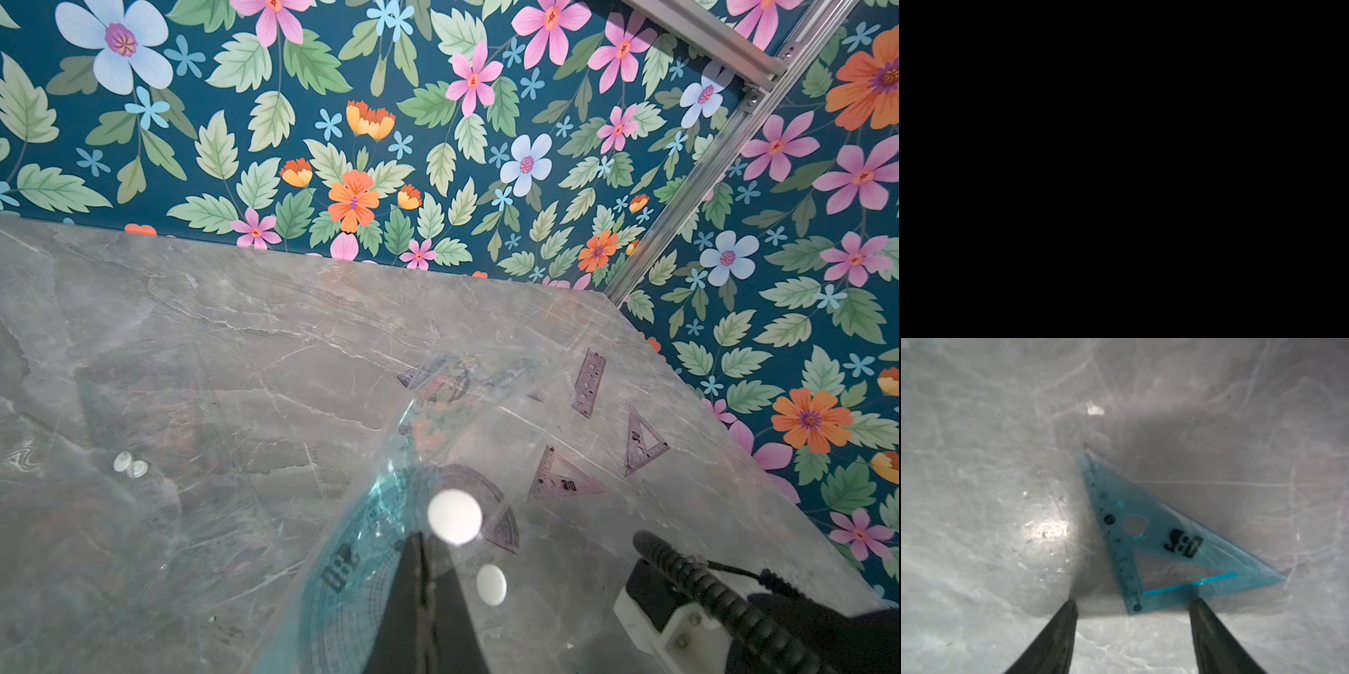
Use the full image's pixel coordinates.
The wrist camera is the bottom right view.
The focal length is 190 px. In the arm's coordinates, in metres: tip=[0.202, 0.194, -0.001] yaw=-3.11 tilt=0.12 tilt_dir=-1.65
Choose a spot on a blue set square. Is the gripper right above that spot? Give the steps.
Blue set square: pixel (1156, 547)
Spot straight below the gripper: (1129, 609)
Gap right in the picture ≈ 0.010 m
Gap up in the picture ≈ 0.037 m
Picture right, in the arm's axes = (cos(yaw), sin(yaw)) = (cos(-3.11), sin(-3.11)) = (-1.000, -0.032)
Picture up, in the arm's axes = (-sin(yaw), cos(yaw)) = (0.032, -1.000)
Move = gap right × picture right + gap up × picture up = 0.010 × (-1.000, -0.032) + 0.037 × (0.032, -1.000) = (-0.009, -0.037) m
New position = tip + move = (0.202, 0.194) + (-0.009, -0.037) = (0.193, 0.157) m
Distance to move = √((-0.009)² + (-0.037)²) = 0.038 m
Lined up (within 0.02 m)? 0.038 ≥ 0.02, so no
